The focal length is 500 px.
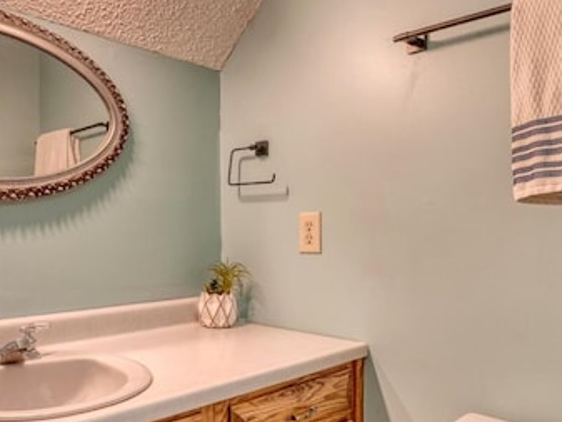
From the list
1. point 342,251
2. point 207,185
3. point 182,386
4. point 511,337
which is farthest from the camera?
point 207,185

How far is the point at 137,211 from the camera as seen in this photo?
154 cm

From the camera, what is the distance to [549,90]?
3.57ft

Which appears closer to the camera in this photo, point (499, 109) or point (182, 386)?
point (182, 386)

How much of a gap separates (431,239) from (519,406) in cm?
42

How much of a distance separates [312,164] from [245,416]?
78 centimetres

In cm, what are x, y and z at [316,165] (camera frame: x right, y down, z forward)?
(9, -13, 156)

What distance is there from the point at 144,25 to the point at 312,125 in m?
0.62

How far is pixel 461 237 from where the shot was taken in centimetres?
131

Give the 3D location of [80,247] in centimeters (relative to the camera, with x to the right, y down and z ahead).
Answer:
(-59, 11, 138)

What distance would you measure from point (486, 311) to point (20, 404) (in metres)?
1.12

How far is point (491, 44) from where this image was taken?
128 cm

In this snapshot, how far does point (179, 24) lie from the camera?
161 cm

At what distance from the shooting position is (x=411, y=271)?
1.38 meters

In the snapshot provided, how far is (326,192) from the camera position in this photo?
1534 mm

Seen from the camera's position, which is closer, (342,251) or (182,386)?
(182,386)

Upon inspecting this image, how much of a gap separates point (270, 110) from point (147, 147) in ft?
1.40

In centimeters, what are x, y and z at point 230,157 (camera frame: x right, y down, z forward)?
(-19, -19, 178)

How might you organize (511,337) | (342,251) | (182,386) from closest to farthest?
(182,386) → (511,337) → (342,251)

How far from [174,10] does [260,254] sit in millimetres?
835

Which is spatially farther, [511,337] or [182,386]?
[511,337]

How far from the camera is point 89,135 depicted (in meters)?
1.41

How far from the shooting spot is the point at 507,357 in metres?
1.24
